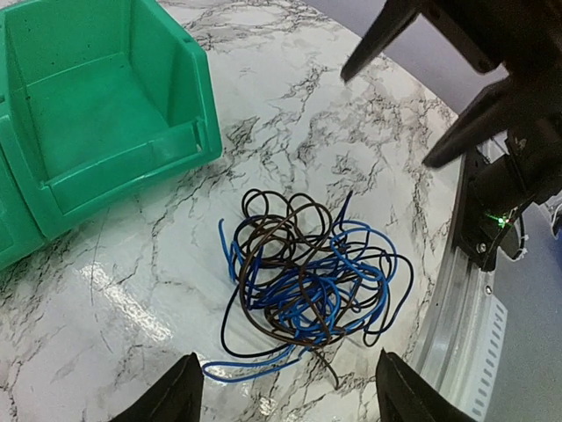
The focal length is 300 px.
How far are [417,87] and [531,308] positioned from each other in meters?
0.356

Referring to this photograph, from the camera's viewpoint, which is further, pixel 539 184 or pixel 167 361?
pixel 539 184

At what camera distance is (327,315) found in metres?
0.174

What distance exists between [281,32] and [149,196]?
278 mm

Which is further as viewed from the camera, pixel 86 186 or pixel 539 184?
pixel 539 184

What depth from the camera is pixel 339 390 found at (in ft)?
0.555

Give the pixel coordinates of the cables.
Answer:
(307, 281)

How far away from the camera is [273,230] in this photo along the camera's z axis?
194mm

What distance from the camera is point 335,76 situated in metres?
0.318

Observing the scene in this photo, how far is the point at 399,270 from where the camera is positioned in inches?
8.95

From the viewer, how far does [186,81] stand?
0.158m

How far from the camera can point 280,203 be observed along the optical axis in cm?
21.6

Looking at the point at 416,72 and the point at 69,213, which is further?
the point at 416,72

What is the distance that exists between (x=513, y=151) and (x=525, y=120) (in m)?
0.216

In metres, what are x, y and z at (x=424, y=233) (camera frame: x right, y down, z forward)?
(0.129, 0.015, 0.256)

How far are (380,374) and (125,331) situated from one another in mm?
135

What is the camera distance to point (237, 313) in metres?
0.171

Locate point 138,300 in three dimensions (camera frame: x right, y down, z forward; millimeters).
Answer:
(-86, 48, 153)
